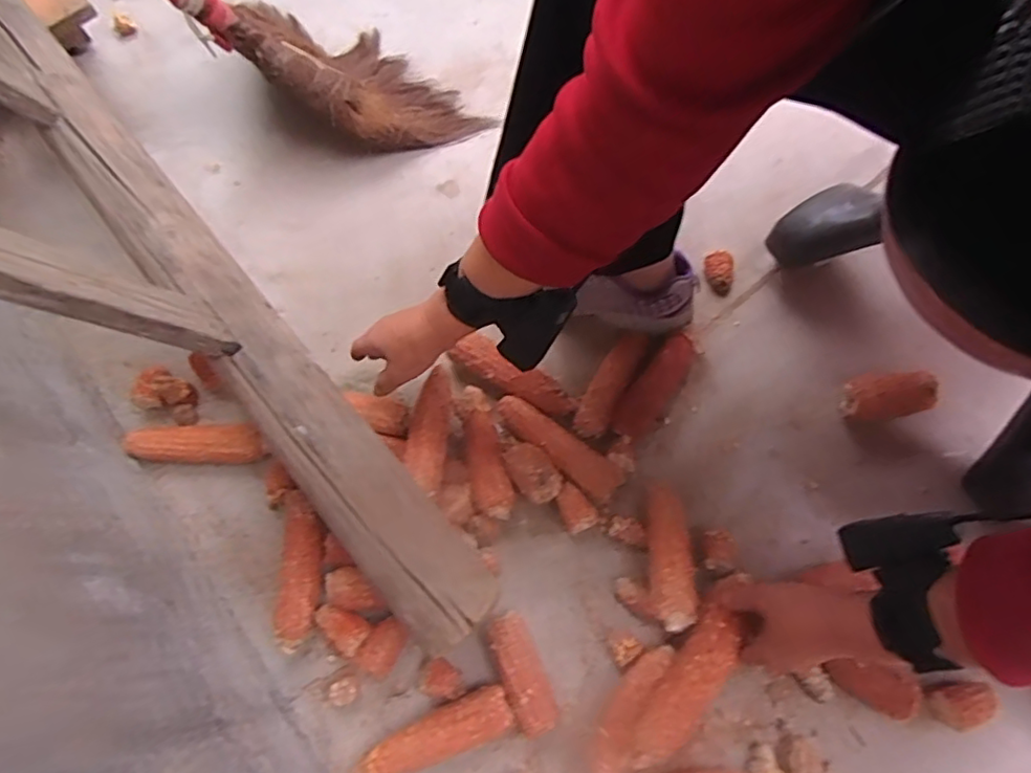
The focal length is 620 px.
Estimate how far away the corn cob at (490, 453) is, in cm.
60.1
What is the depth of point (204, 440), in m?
0.608
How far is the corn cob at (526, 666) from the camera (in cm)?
52.3
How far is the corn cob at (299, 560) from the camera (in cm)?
57.9
